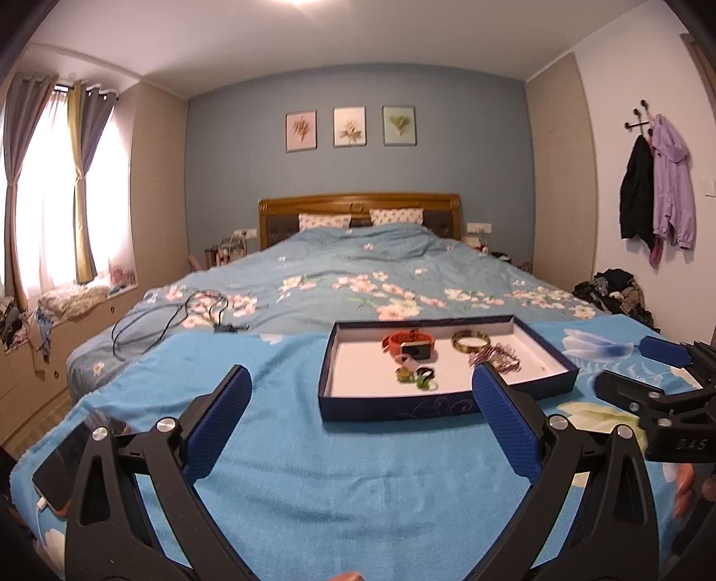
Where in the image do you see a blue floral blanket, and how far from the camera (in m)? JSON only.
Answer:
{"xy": [313, 469], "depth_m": 0.187}

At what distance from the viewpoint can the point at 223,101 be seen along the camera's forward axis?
6.958 ft

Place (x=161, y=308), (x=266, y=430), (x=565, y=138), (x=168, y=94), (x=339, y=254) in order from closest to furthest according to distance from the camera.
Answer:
(x=266, y=430), (x=161, y=308), (x=339, y=254), (x=565, y=138), (x=168, y=94)

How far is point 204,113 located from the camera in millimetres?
2155

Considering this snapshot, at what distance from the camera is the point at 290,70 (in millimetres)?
2023

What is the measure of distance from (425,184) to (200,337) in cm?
230.9

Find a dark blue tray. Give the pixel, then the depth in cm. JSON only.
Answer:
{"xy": [429, 407], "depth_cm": 24.2}

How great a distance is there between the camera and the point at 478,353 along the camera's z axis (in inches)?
13.68

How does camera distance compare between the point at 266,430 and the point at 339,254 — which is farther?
the point at 339,254

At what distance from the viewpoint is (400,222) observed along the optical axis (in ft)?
6.946

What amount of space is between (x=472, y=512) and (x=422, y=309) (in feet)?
1.937

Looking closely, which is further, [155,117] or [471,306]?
[155,117]

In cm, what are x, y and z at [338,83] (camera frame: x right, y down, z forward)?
(-21.4, -193.2, 207.2)

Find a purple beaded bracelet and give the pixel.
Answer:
[497,357]

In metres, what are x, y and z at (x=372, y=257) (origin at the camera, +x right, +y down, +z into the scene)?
(0.065, -0.171, 1.510)

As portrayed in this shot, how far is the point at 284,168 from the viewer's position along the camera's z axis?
231.6cm

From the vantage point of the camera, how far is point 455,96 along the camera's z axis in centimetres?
204.8

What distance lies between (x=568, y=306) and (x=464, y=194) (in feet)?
6.037

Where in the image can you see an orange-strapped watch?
(410, 344)

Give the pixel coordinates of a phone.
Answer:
(62, 465)

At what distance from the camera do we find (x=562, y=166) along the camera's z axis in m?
1.729

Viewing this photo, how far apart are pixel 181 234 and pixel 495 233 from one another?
3.175 meters

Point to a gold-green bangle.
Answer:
(470,340)
